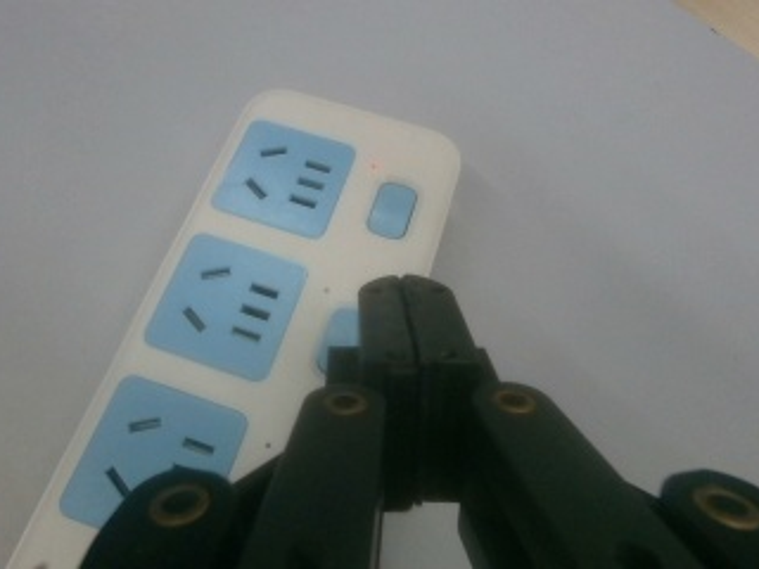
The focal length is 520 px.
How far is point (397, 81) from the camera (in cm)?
20.7
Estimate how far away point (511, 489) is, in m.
0.059
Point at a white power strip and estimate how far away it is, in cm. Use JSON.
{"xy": [323, 207], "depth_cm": 15.0}
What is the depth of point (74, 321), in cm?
16.5
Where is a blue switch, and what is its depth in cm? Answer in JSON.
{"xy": [387, 219], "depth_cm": 15.0}
